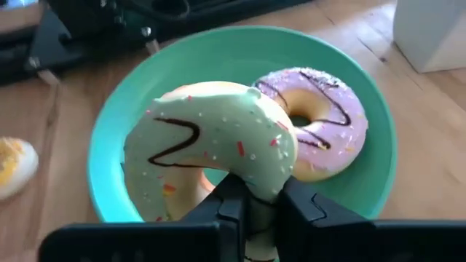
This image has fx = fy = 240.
If the teal plate located at (x=349, y=189) were slid straight up to the top edge of the photo, would it still be in the right half?
=> yes
Which side of the pale green donut located at (x=211, y=143), left or right from the camera's view, can a gripper come in from sideways with no risk of bumping the pink donut located at (x=321, y=138)?
=> left
After a quarter turn to the left, which edge would the pink donut located at (x=321, y=138) be closer to, the top or bottom?
=> top
